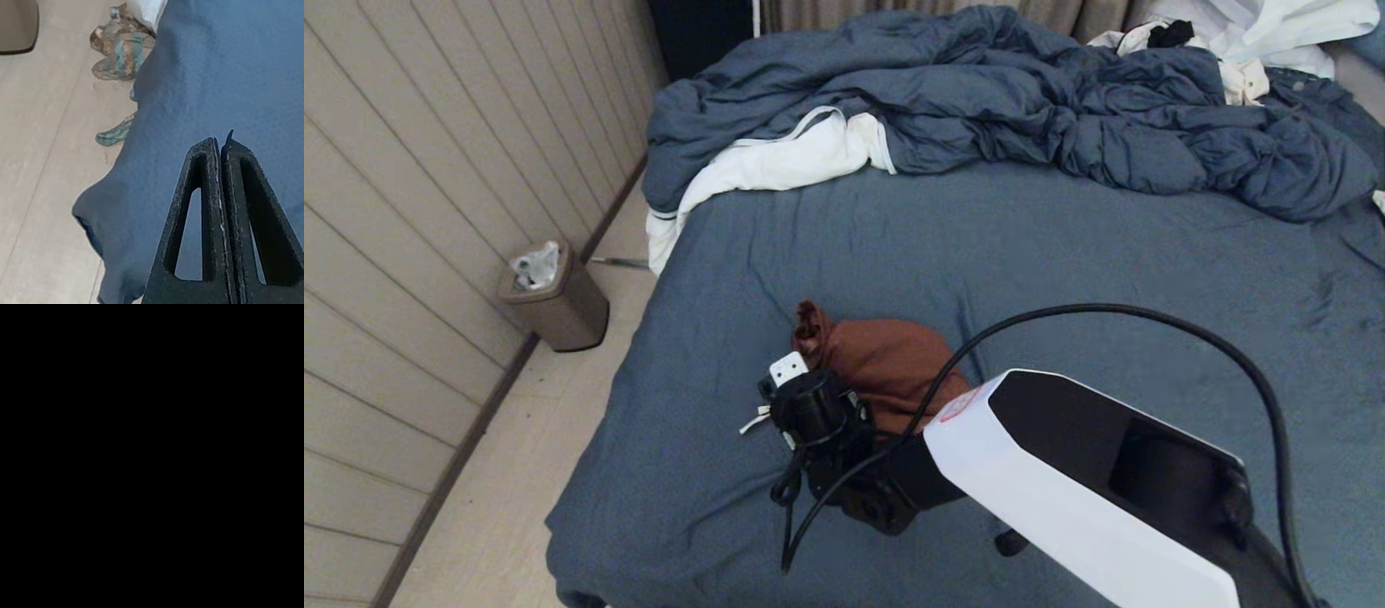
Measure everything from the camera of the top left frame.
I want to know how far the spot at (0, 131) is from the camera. 38.5 in
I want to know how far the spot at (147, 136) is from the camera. 17.7 in
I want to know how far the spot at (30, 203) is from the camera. 36.3 in
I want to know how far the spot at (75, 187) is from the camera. 38.3 in
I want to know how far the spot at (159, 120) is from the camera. 17.8 in
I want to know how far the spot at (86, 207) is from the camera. 21.4 in
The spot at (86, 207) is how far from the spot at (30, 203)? 16.4 in
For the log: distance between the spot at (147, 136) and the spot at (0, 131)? 24.7 in
